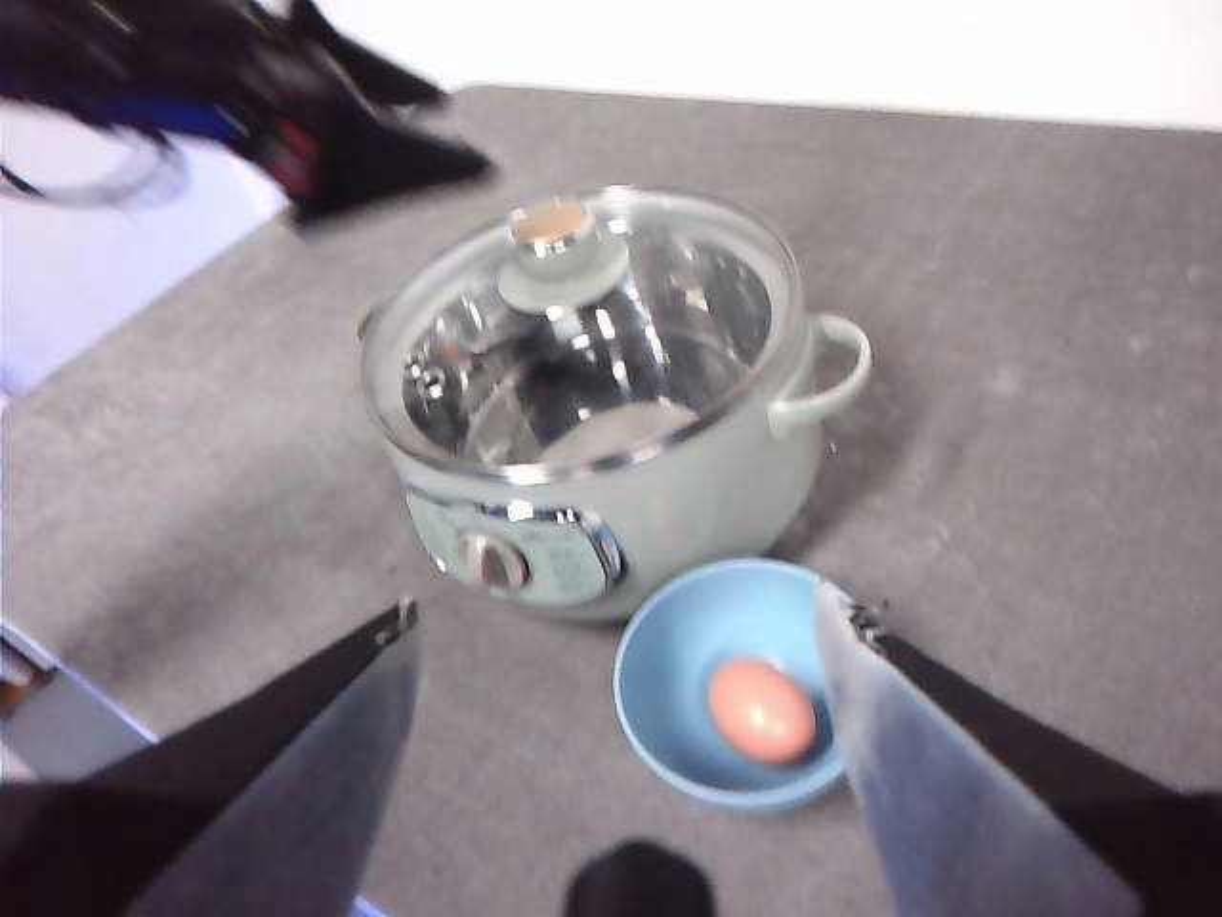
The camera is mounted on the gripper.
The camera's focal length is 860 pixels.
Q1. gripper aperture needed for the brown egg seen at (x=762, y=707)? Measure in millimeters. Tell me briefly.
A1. The brown egg seen at (x=762, y=707) is roughly 53 millimeters across.

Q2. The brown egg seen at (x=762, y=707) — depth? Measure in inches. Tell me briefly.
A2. Looking through the camera, the brown egg seen at (x=762, y=707) is about 15.4 inches away.

